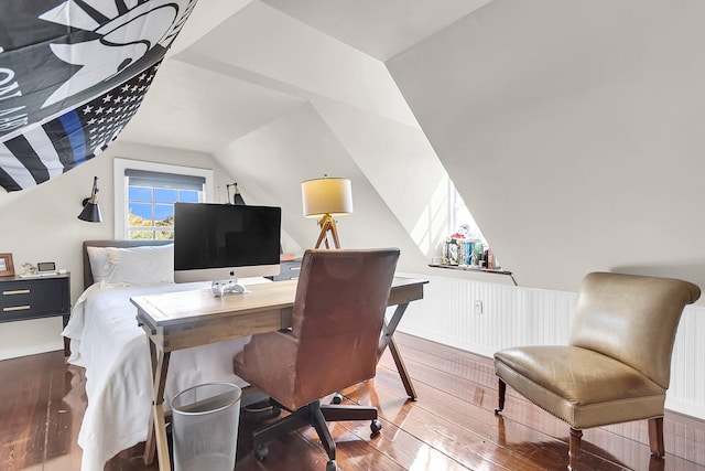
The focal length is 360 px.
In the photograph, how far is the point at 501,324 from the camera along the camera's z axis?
301cm

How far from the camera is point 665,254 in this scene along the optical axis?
2.03 metres

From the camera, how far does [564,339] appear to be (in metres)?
2.65

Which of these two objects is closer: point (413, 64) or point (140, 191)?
point (413, 64)

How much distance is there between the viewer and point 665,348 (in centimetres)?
175

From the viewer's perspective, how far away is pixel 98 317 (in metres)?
2.27

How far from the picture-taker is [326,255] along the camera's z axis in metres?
1.49

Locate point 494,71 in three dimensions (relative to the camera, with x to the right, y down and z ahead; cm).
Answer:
(70, -81, 175)

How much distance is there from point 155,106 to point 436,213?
8.71ft

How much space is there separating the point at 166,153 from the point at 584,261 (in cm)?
421

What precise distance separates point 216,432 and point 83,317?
7.34ft

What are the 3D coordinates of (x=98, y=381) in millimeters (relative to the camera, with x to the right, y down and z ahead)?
(-1200, 687, 1684)

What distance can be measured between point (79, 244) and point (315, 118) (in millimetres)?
2691

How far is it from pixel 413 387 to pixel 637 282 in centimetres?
148

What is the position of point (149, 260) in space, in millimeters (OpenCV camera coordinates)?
(-1977, 246, 3465)

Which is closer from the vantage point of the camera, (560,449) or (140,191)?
(560,449)

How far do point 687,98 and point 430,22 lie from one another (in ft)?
3.62

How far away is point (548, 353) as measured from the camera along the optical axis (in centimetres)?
194

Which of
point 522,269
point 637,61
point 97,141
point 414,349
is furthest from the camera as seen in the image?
point 414,349

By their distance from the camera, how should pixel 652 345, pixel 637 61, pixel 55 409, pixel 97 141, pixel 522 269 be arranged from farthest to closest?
pixel 522 269 → pixel 55 409 → pixel 652 345 → pixel 637 61 → pixel 97 141

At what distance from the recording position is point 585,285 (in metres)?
2.22

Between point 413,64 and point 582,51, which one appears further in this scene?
point 413,64

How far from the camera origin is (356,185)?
3.34 metres
